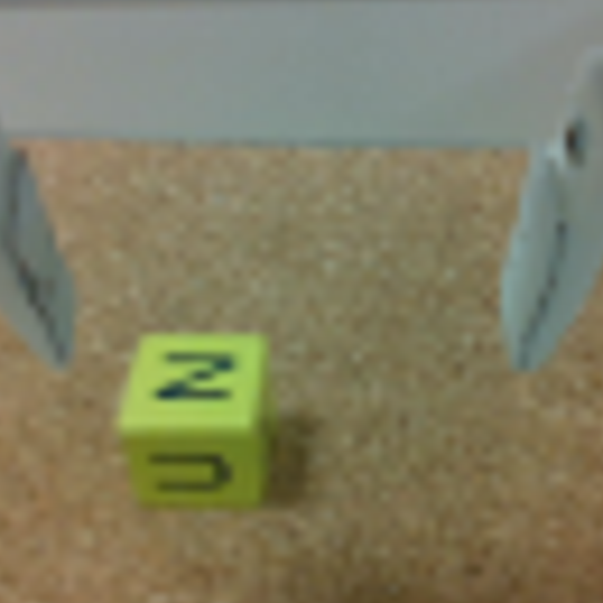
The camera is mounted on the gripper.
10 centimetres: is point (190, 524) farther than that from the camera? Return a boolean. true
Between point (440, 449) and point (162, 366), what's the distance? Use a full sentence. The distance of point (440, 449) from point (162, 366) is about 8.3 centimetres.
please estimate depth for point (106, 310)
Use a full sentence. Point (106, 310) is at a depth of 33.0 centimetres.
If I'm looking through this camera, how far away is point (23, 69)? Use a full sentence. The estimated depth of point (23, 69) from the camera is 39.3 centimetres.
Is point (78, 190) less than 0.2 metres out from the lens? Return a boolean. false
